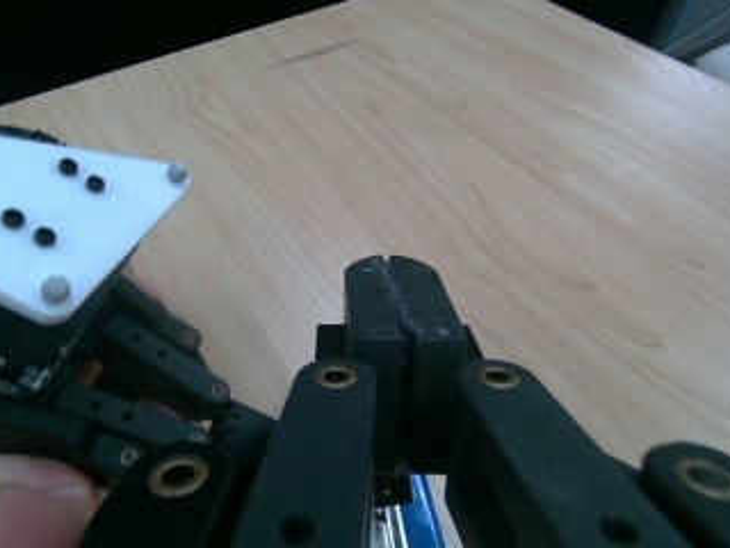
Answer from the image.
the point at column 55, row 412 observed depth: 14 centimetres
distant one of the point at column 131, row 446, the point at column 395, row 270: the point at column 131, row 446
the point at column 612, row 92 rearward offset from the point at column 336, row 352: 30 centimetres
camera-to-point at column 607, row 336 distance: 25 centimetres
